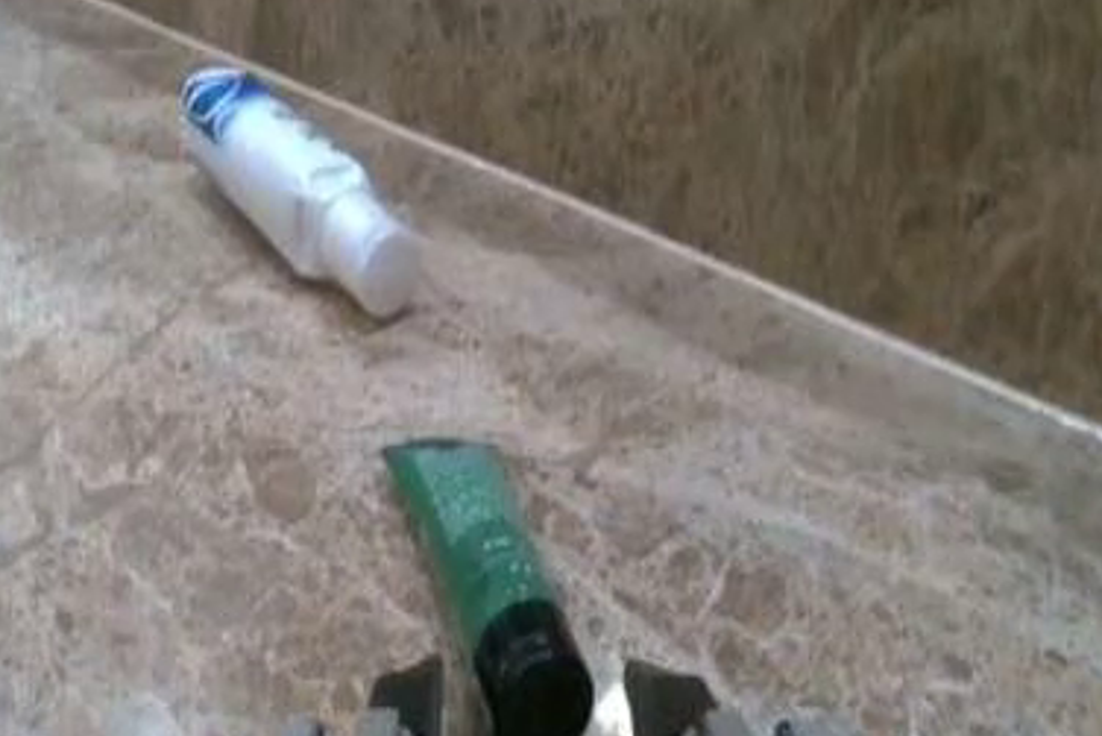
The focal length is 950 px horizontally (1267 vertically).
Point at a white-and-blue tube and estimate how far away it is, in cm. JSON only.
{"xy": [297, 189], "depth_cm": 35.6}
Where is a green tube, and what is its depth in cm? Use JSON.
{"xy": [485, 596], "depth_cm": 22.1}
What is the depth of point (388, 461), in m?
0.279
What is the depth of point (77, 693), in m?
0.234
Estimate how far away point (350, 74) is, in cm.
48.6
